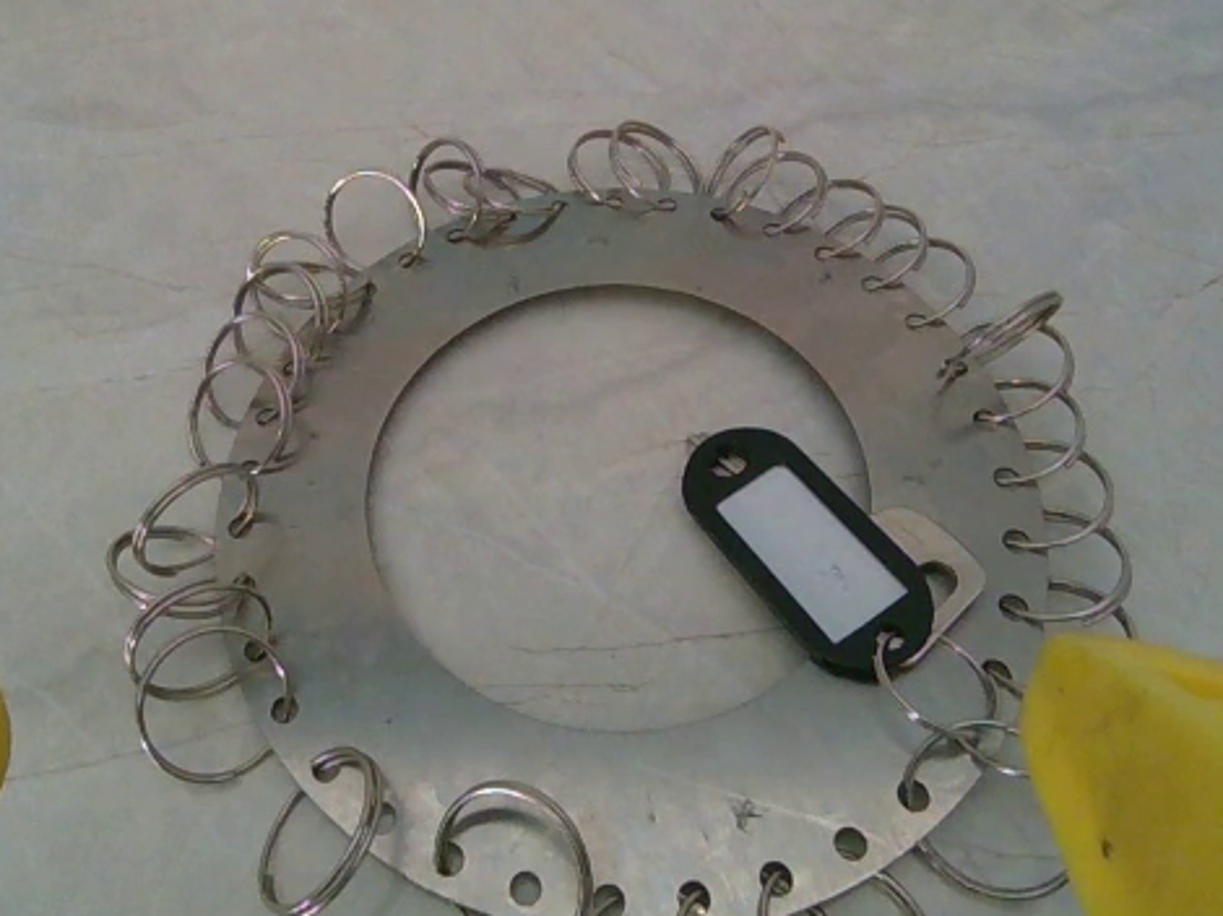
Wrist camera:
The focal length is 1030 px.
### What's the end-to-end length of the black key tag?
(1) 47 mm
(2) 92 mm
1

